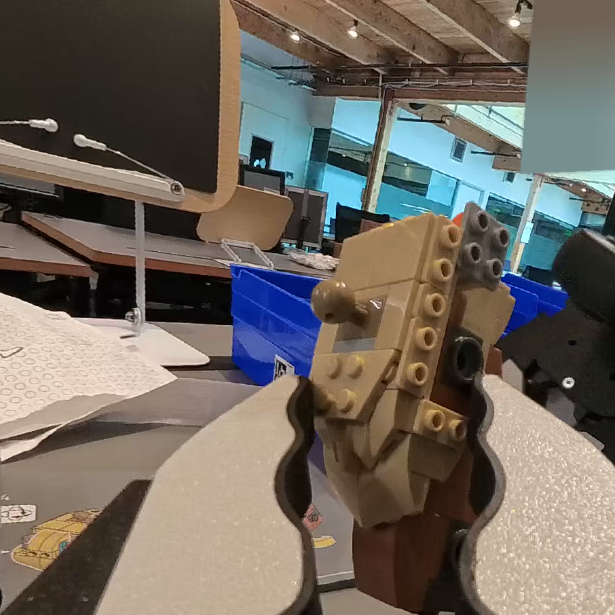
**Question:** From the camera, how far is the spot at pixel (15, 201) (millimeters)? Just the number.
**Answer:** 2446

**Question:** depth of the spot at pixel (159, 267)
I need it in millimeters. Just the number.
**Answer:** 1880

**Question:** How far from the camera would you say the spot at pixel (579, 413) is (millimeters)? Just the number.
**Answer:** 269

